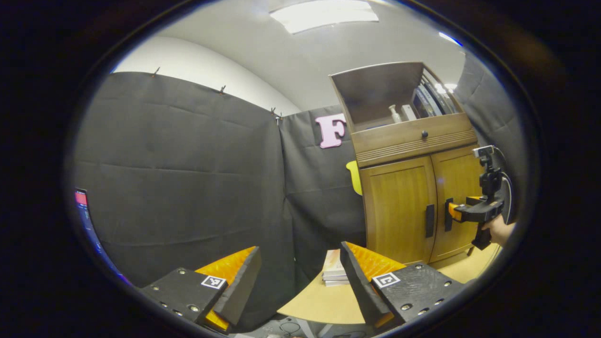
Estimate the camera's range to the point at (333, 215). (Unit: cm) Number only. 101.1
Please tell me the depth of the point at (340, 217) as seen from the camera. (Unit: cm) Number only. 99.4
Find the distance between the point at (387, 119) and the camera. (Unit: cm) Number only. 77.1
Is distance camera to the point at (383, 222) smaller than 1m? yes
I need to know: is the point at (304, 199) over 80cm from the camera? yes
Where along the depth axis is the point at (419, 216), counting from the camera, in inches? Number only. 16.0
